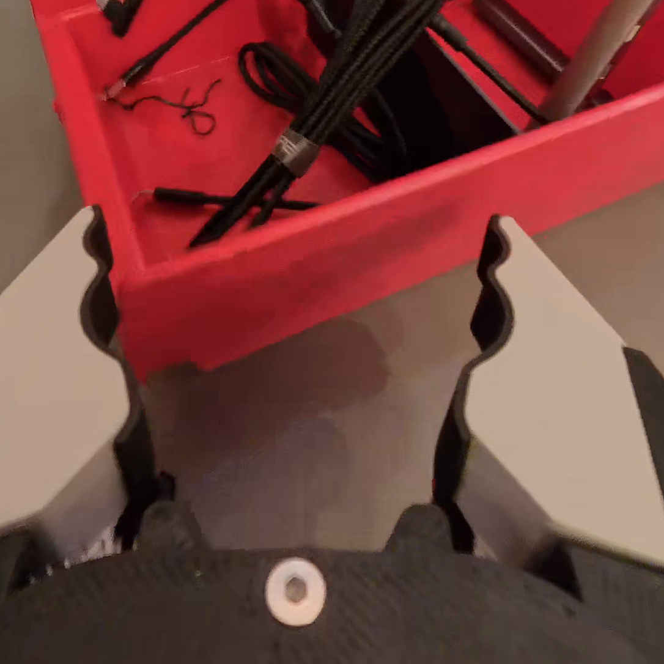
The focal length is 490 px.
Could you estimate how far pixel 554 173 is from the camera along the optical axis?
16.8 centimetres

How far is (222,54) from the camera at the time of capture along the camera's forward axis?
0.879 ft

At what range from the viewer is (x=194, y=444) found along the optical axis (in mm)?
200

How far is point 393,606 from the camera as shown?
2.14 inches

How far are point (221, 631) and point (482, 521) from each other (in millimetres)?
41

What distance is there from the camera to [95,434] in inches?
2.75

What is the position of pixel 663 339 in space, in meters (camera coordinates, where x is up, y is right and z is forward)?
(0.000, 0.139, 0.226)

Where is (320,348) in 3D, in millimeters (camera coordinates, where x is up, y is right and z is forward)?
(-4, -7, 216)

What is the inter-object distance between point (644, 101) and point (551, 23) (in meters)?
0.180

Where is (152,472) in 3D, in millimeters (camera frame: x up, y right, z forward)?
(-21, -29, 81)

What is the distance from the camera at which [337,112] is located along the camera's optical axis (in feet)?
0.539

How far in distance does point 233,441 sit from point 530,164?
0.147m

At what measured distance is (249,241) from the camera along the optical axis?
0.126m

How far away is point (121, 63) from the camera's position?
24.4 cm

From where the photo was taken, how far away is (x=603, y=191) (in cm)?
21.6

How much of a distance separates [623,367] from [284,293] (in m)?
0.101
